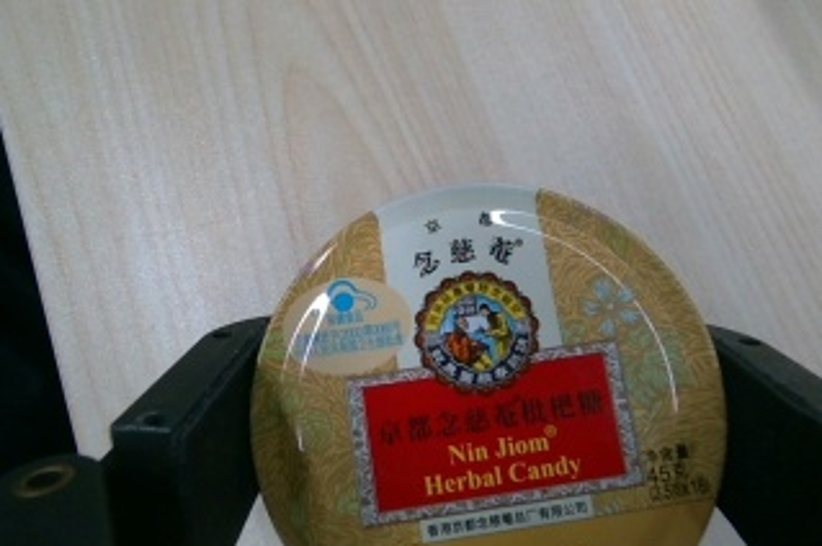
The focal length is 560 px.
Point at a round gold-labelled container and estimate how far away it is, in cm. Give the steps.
Pixel: (490, 428)
Opposite edges: (253, 404), (722, 398)
Size in pixels = √((722 − 253)² + (404 − 398)²) = 469 px
Actual size ≈ 6.6 cm
Distance from the camera = focal length × actual size / size in pixels = 560 × 6.6 / 469 = 7.9 cm
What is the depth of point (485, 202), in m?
0.08
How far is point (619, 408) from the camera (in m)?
0.08
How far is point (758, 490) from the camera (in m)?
0.08
